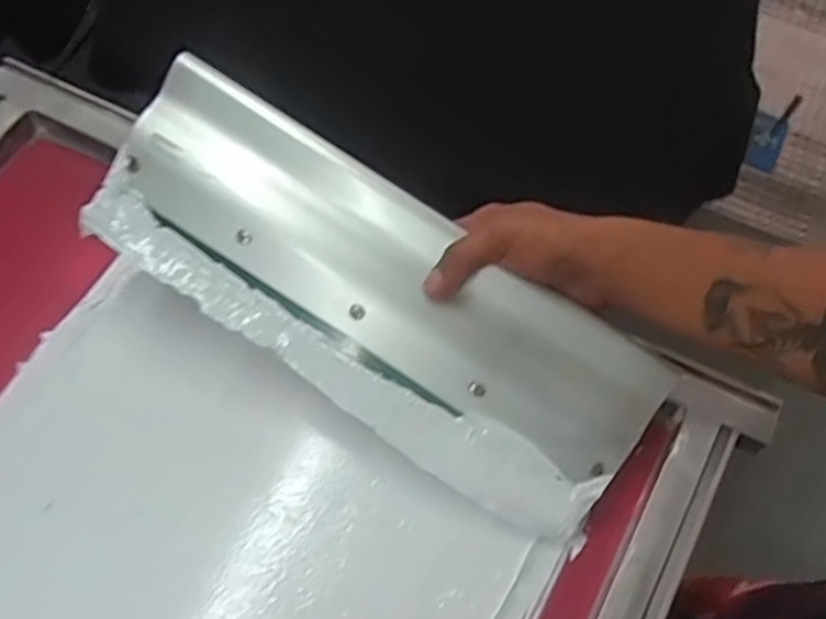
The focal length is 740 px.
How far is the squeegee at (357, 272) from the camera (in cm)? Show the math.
Edges: (125, 144), (618, 470)
True size ≈ 41.5 cm
Apparent size = √((618 - 125)² + (470 - 144)²) = 591 px
Depth = focal length × true size / apparent size = 740 × 41.5 / 591 = 52.0 cm
